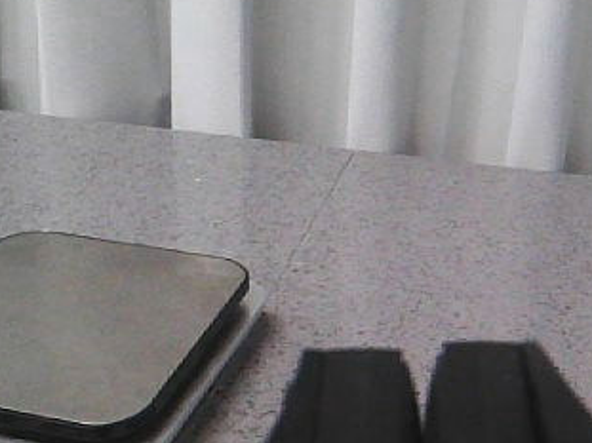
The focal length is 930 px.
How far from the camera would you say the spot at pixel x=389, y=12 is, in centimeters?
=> The distance between the lens and the spot at pixel x=389, y=12 is 69.8 cm.
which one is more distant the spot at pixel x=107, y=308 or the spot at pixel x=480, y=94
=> Between the spot at pixel x=107, y=308 and the spot at pixel x=480, y=94, the more distant from the lens is the spot at pixel x=480, y=94.
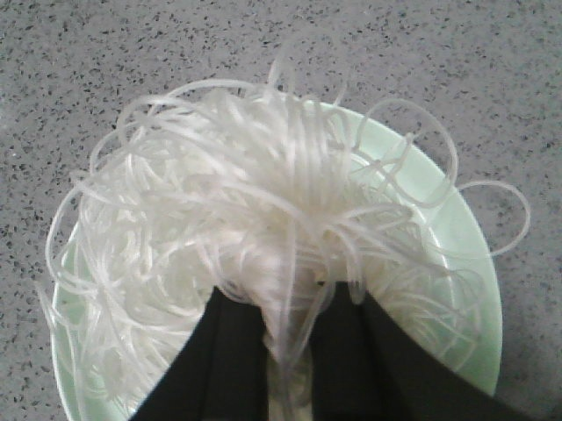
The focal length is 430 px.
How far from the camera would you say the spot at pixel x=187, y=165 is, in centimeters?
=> The distance between the lens and the spot at pixel x=187, y=165 is 13.3 cm.
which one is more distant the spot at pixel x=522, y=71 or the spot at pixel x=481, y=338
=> Between the spot at pixel x=522, y=71 and the spot at pixel x=481, y=338, the more distant from the lens is the spot at pixel x=522, y=71.
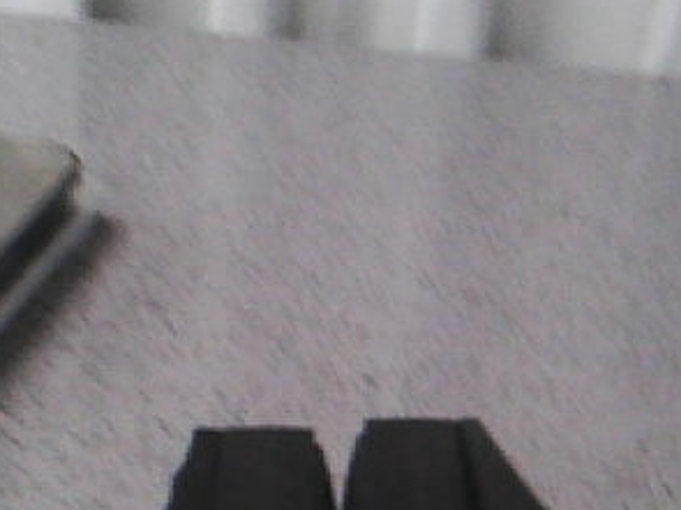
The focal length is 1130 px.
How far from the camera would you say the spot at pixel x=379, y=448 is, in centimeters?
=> The distance between the lens and the spot at pixel x=379, y=448 is 10.7 cm.
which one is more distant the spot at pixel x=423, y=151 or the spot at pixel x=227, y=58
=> Between the spot at pixel x=423, y=151 and the spot at pixel x=227, y=58, the more distant from the lens is the spot at pixel x=227, y=58.
